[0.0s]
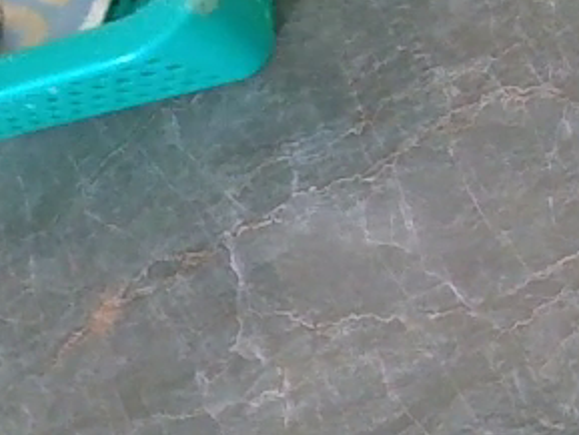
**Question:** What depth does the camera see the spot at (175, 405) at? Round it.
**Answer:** about 30 centimeters

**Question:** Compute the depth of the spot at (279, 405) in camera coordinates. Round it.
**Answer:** about 28 centimeters

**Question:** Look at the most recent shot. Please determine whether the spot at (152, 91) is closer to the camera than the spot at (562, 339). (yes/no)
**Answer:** no

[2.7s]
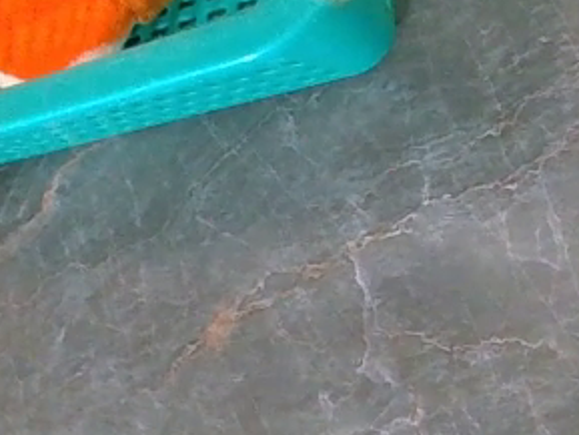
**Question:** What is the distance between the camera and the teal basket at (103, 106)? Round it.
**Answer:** about 21 centimeters

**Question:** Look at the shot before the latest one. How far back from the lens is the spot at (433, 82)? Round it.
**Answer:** about 28 centimeters

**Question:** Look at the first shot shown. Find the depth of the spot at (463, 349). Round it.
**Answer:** about 26 centimeters

